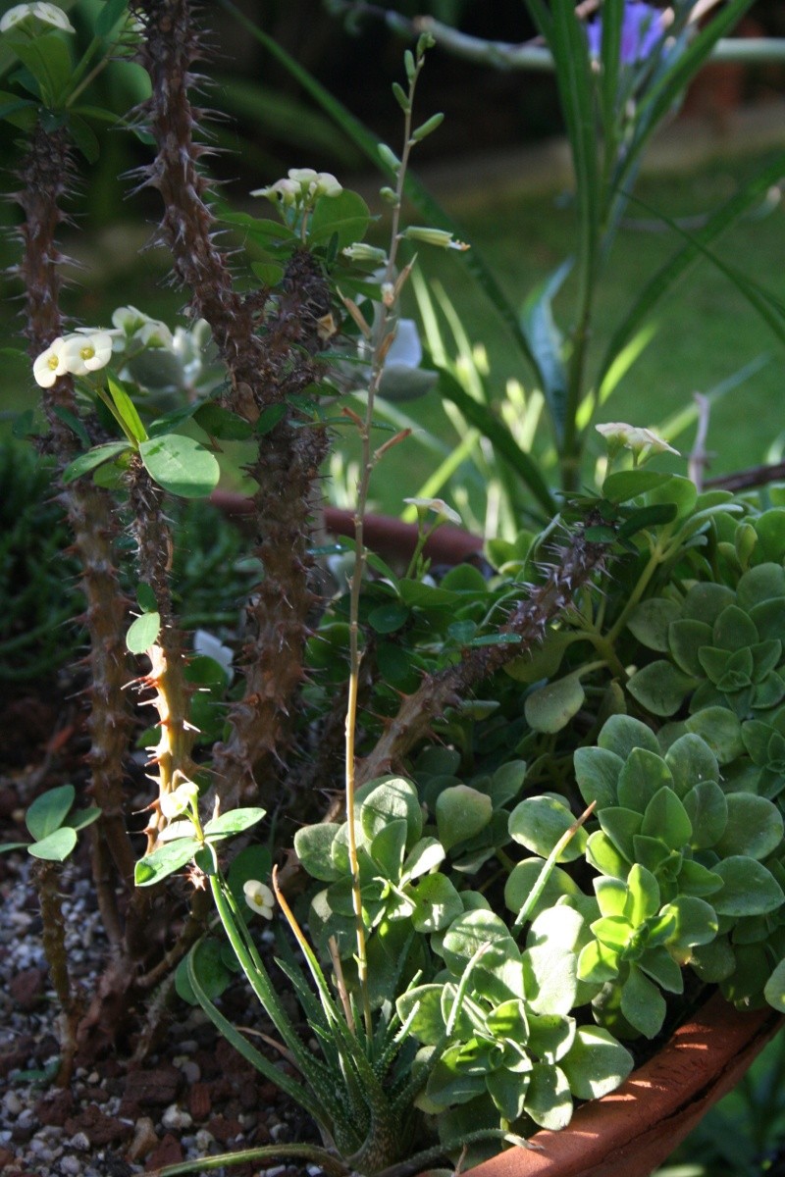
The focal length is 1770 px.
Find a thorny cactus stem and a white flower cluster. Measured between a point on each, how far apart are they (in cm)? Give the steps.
Thorny cactus stem: pixel (84, 524), depth ≈ 79.5 cm
White flower cluster: pixel (301, 187), depth ≈ 75.3 cm
Offset in the image plane ≈ 17.3 cm
Depth offset = 79.5 - 75.3 = 4.2 cm
Straight-line distance = √(offset in the image plane² + depth offset²) = √(17.3² + 4.2²) = 17.8 cm
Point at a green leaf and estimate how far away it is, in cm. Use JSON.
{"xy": [181, 465], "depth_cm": 66.9}
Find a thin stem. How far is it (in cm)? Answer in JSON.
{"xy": [359, 551], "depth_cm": 68.7}
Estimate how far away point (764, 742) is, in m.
0.79
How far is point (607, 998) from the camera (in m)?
0.74
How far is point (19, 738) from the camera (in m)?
1.06
